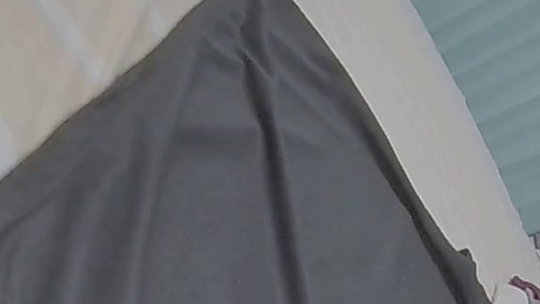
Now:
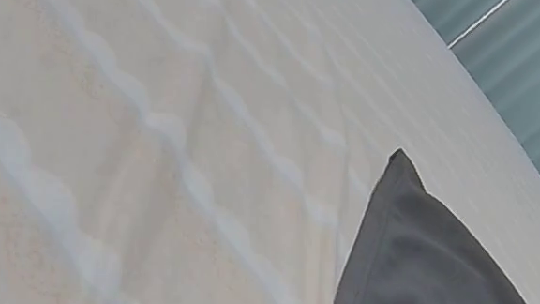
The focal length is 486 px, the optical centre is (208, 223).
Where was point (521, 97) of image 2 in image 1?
out of view
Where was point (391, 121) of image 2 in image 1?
out of view
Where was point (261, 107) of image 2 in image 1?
out of view
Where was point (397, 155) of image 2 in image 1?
out of view
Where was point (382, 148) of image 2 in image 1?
out of view
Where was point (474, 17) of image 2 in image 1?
out of view
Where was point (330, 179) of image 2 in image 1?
out of view
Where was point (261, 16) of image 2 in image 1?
out of view
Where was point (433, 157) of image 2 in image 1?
out of view
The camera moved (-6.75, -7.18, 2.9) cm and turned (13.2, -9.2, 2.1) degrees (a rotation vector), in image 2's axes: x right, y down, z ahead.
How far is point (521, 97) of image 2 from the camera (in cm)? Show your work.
Same point in image 1: out of view, so can't triangulate
Estimated depth: about 142.5 cm
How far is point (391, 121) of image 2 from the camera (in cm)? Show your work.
Same point in image 1: out of view, so can't triangulate
Estimated depth: about 46.3 cm
